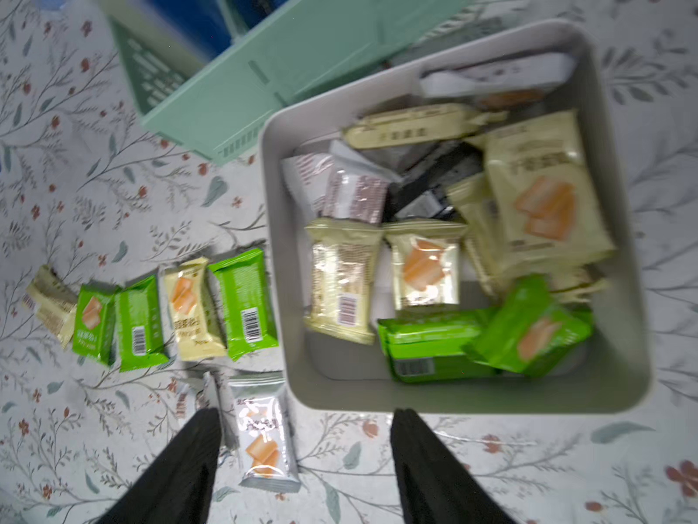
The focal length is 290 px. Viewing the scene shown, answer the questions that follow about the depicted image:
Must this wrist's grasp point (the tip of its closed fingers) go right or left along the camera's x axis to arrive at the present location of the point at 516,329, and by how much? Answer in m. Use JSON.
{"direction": "right", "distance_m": 0.099}

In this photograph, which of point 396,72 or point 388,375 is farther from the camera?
point 388,375

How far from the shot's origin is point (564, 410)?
16.3 cm

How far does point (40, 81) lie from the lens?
31.9 centimetres

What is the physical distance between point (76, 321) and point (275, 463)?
254 mm

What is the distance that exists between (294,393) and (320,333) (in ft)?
0.199

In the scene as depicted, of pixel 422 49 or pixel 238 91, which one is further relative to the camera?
pixel 422 49

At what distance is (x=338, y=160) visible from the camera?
207mm

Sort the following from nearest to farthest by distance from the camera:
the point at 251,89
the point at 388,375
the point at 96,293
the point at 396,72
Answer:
1. the point at 396,72
2. the point at 251,89
3. the point at 388,375
4. the point at 96,293

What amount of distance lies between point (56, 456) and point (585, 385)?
50.8 centimetres

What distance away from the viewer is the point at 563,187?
0.171m

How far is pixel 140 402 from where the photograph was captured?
0.278 m

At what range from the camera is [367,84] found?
0.181 m

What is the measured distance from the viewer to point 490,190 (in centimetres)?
19.0

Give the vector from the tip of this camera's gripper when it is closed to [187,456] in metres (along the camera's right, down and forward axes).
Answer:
(-0.027, -0.004, -0.027)

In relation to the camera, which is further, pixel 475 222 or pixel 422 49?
pixel 422 49

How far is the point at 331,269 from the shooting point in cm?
20.9

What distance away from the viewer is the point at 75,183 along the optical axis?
30.4 centimetres

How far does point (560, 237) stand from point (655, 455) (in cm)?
14.4

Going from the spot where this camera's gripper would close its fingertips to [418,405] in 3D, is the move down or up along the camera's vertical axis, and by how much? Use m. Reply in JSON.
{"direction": "down", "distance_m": 0.028}

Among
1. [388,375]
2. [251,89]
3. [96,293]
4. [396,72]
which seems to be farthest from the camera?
[96,293]

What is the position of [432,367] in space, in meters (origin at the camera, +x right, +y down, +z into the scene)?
(0.053, 0.064, 0.204)

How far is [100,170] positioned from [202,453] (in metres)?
0.359

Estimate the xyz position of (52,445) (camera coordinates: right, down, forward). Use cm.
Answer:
(-35.0, 20.3, 30.3)

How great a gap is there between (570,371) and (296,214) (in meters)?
0.211

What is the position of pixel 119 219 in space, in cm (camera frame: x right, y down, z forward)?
(-25.3, -4.4, 29.0)

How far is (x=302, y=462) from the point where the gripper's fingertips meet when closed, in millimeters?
188
